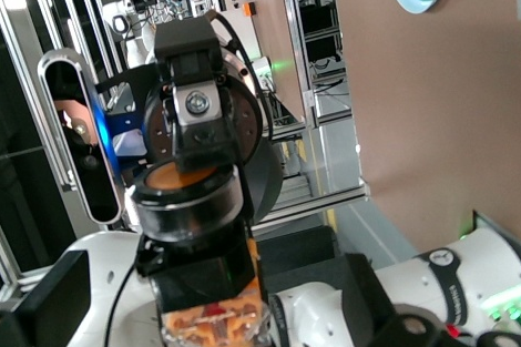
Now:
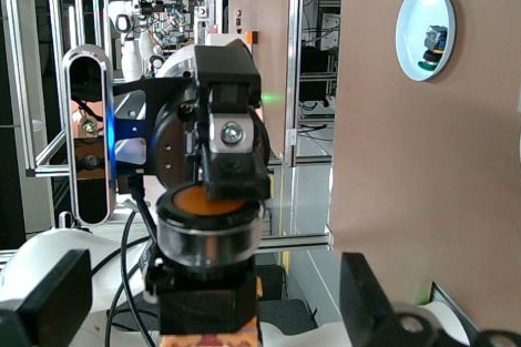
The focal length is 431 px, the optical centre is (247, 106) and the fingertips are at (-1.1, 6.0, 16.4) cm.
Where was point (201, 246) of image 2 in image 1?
[181, 220]
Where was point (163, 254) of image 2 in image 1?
[147, 235]
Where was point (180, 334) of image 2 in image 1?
[182, 309]
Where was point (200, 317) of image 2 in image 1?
[196, 289]
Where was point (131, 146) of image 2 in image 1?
[130, 139]
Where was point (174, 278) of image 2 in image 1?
[162, 257]
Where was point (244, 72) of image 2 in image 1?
[200, 39]
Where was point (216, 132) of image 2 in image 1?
[181, 105]
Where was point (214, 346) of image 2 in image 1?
[219, 314]
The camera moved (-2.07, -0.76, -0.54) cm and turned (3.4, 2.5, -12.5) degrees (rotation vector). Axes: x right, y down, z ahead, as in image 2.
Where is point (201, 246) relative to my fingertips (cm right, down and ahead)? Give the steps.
In image 1: (181, 220)
Lens distortion: small
Without the rotation = (181, 220) rotated by (-3.4, -2.5, 12.5) degrees = (134, 229)
Parallax in x = 134 - 201 = -67 px
Pixels from centre = 134 - 247 = -113 px
Depth = (focal length · move right - pixels from centre · move ahead) / parallax = (431 · (-2.07) - (-113) · (-0.54)) / (-67) = (-892.17 - 61.02) / (-67) = -953.19 / (-67) = 14.2 cm
Right of the camera = (x - centre x) · depth / focal length = (201 - 247) · 14.2 / 431 = -1.5 cm
Down from the camera = (y - centre y) · depth / focal length = (246 - 106) · 14.2 / 431 = 4.6 cm
Offset = (right, down, depth) - fingertips = (-1.5, 4.6, 14.2) - (-1.1, 6.0, 16.4) = (-0.4, -1.4, -2.2) cm
Is that point where the fingertips would close? maybe
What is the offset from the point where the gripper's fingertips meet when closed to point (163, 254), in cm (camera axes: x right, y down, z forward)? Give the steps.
In image 1: (147, 235)
Lens distortion: small
Without the rotation = (147, 235) rotated by (-3.4, -2.5, 12.5) degrees = (96, 237)
Parallax in x = 96 - 163 = -67 px
Pixels from centre = 96 - 247 = -151 px
Depth = (focal length · move right - pixels from centre · move ahead) / parallax = (431 · (-2.07) - (-151) · (-0.54)) / (-67) = (-892.17 - 81.54) / (-67) = -973.71 / (-67) = 14.5 cm
Right of the camera = (x - centre x) · depth / focal length = (163 - 247) · 14.5 / 431 = -2.8 cm
Down from the camera = (y - centre y) · depth / focal length = (254 - 106) · 14.5 / 431 = 5.0 cm
Offset = (right, down, depth) - fingertips = (-2.8, 5.0, 14.5) - (-1.1, 6.0, 16.4) = (-1.7, -1.0, -1.9) cm
Is that point where the fingertips would close? maybe
